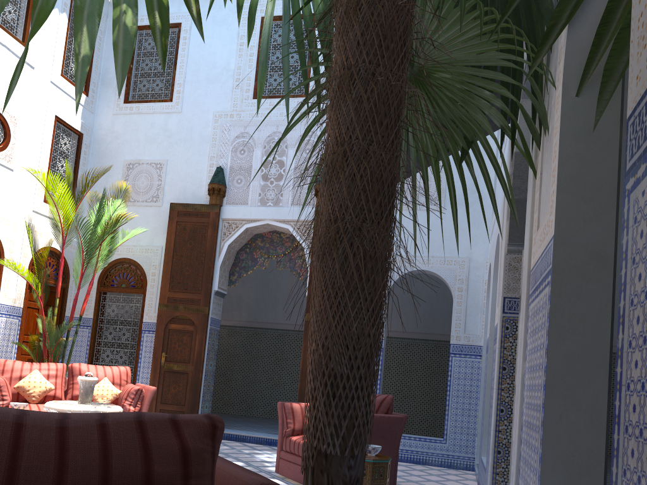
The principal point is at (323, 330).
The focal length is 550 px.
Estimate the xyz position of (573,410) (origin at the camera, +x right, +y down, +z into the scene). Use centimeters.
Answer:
(64, 21, 142)

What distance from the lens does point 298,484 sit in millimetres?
3882

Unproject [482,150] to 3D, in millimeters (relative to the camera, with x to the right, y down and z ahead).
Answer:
(1586, -1790, 5524)

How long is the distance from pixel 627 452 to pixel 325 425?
470 mm

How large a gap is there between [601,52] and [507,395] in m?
1.97

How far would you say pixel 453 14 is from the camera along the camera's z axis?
1685 millimetres

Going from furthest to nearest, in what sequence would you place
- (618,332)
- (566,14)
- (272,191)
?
1. (272,191)
2. (566,14)
3. (618,332)

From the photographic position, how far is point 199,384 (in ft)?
19.3

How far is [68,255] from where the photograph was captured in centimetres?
634

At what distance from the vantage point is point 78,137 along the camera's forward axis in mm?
6416

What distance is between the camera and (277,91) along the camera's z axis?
8645mm

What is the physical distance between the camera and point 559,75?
1575 millimetres

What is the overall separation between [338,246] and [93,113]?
6698 mm

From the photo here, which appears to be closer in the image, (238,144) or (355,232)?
(355,232)

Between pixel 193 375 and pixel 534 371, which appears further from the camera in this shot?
pixel 193 375

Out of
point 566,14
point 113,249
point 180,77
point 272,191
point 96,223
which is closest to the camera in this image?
point 566,14

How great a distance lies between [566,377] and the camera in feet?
4.70

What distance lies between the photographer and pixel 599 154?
1.47m

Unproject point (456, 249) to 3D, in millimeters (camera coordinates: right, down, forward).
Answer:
(1317, -800, 5482)

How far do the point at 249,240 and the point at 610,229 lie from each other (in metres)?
5.16

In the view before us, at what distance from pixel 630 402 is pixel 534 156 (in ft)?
4.82

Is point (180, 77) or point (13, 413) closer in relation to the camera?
point (13, 413)

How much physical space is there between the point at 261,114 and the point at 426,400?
424cm
